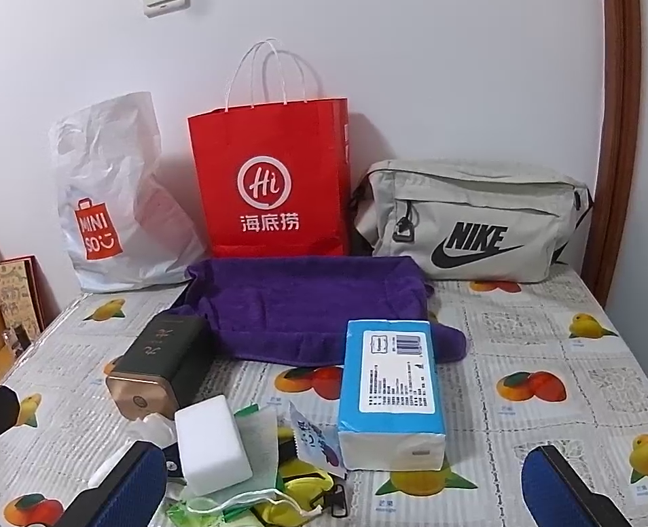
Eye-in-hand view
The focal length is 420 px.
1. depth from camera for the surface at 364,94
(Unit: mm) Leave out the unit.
677
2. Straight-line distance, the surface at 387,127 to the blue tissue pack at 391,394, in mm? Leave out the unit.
500
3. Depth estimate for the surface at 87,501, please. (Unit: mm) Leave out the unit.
71
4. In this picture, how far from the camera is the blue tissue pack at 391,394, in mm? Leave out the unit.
342
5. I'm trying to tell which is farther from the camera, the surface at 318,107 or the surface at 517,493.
surface at 318,107
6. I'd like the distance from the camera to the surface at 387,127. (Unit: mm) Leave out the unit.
696
